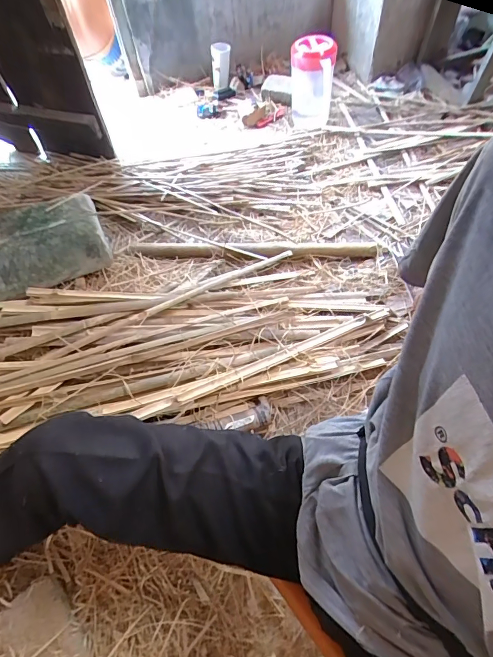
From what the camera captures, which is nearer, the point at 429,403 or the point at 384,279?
the point at 429,403

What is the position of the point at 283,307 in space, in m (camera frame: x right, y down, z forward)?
(0.093, -0.053, 0.991)

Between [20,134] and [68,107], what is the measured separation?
28.4 cm

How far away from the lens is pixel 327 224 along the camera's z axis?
3.884 ft

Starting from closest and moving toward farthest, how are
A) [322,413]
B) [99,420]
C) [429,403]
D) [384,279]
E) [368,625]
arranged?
[429,403] → [368,625] → [99,420] → [322,413] → [384,279]

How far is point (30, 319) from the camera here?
0.95 metres

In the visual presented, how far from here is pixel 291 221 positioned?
1.22m

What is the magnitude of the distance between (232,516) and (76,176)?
1.23m

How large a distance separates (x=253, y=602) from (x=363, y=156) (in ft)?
4.40

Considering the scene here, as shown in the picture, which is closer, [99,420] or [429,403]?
[429,403]

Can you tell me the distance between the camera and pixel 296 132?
1468 millimetres

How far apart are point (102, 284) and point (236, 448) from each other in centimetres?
78.4

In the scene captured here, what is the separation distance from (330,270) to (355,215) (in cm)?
24.6

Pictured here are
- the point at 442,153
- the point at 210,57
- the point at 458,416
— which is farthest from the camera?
the point at 210,57

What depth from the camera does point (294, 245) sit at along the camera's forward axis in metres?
1.13

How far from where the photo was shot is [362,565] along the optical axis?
411 millimetres

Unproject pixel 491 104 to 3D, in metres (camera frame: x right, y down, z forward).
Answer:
(0.900, -0.822, 1.445)

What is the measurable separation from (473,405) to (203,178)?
118.1 centimetres

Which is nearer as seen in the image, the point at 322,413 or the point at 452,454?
the point at 452,454

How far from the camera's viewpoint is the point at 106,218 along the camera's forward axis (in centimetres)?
123.3

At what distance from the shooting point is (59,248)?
1.03 metres

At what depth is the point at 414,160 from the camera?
133.7 cm

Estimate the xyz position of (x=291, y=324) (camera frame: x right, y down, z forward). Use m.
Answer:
(0.110, -0.010, 0.967)
